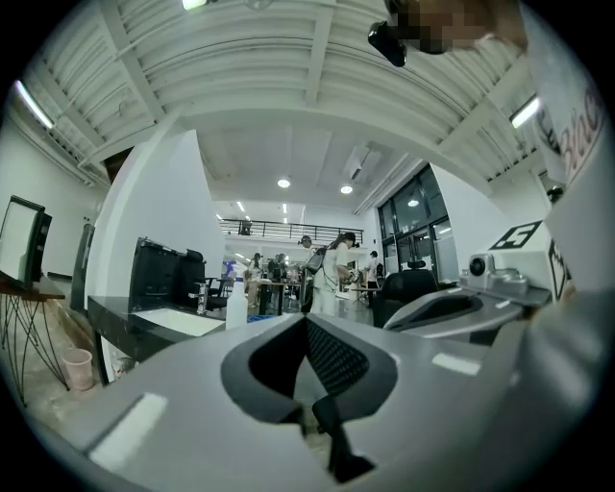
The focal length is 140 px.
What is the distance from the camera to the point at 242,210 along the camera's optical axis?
6944 mm

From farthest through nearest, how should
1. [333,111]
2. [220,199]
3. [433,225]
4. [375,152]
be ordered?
[220,199]
[375,152]
[433,225]
[333,111]

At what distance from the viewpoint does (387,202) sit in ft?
18.677

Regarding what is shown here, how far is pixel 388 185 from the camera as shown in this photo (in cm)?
494.2

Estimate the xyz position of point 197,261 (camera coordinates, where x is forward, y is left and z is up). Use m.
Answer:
(1.834, 1.627, -0.246)

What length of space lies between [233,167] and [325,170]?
3887 millimetres

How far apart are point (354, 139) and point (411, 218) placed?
3300 millimetres

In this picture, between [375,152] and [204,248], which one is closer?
[204,248]

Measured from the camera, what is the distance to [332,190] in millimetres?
6495

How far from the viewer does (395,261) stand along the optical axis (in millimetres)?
4983

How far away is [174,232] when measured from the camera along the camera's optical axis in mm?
1837

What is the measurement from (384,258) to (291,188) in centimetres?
516.5

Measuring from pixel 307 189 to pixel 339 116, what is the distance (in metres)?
5.549

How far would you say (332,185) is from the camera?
6.208m

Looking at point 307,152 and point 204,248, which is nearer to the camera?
point 204,248

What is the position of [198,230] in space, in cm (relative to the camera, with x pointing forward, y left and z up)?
(267.4, 234.3, 32.4)

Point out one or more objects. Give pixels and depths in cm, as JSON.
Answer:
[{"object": "spray bottle", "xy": [236, 306], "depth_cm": 46.1}]

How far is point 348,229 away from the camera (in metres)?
6.711
